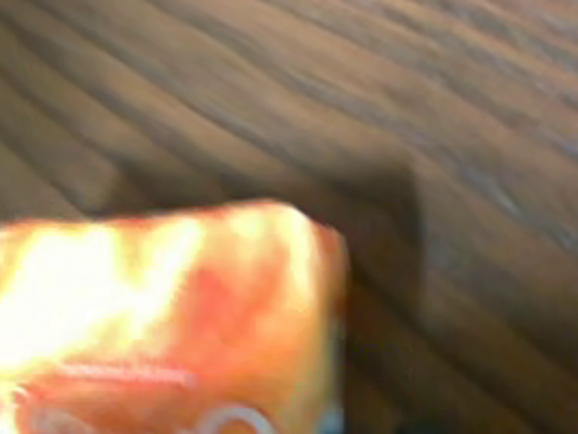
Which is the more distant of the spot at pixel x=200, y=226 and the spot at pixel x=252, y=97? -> The spot at pixel x=252, y=97
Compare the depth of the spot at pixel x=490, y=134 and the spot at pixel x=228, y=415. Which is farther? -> The spot at pixel x=490, y=134
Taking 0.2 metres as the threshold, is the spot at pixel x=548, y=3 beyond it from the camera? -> No
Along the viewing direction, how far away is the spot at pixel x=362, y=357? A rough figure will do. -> About 0.12 metres
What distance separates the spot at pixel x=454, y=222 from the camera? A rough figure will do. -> About 0.12 metres
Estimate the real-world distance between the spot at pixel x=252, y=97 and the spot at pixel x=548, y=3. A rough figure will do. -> About 0.05 metres
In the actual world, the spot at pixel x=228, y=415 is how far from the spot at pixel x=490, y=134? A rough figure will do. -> About 0.06 metres
